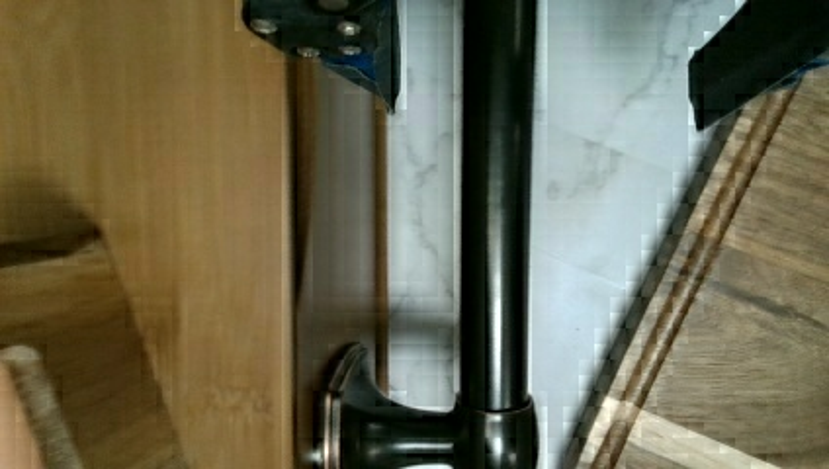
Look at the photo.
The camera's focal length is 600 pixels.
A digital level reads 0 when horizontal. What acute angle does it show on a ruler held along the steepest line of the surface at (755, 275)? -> 0°
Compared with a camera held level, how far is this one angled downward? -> 80°
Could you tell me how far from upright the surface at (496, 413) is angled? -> 83°
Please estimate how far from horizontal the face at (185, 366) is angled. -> 0°
